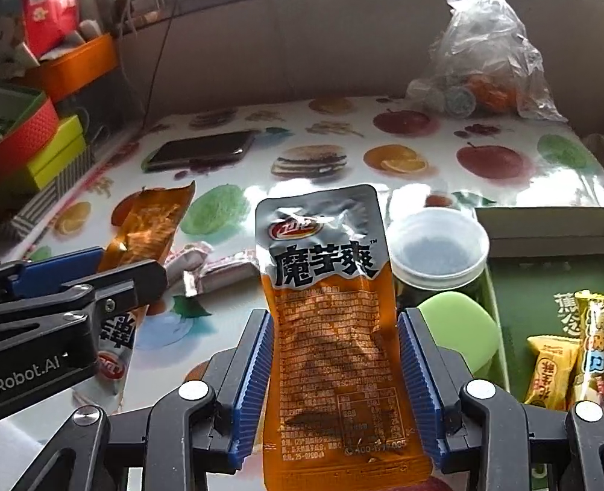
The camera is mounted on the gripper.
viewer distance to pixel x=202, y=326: 28.9cm.
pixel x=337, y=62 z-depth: 59.8cm.
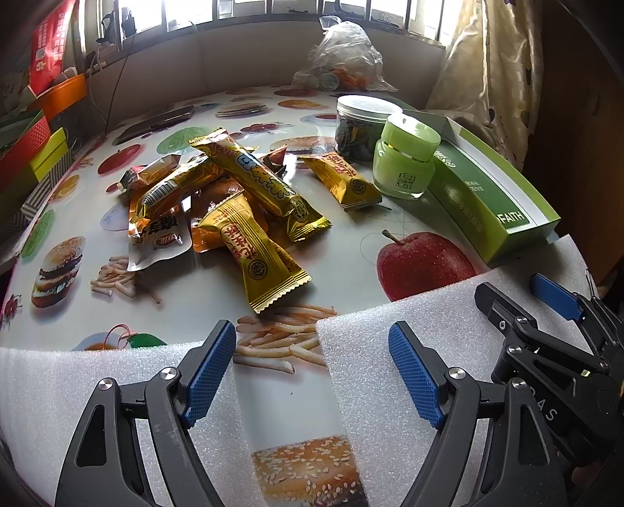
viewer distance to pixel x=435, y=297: 13.4cm.
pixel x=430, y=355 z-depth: 8.1cm.
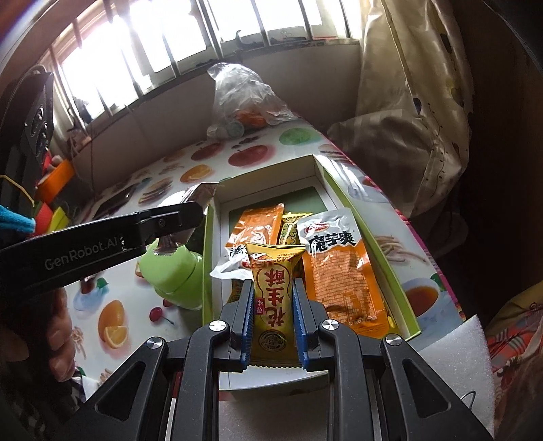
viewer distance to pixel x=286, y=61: 46.7cm.
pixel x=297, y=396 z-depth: 11.6cm.
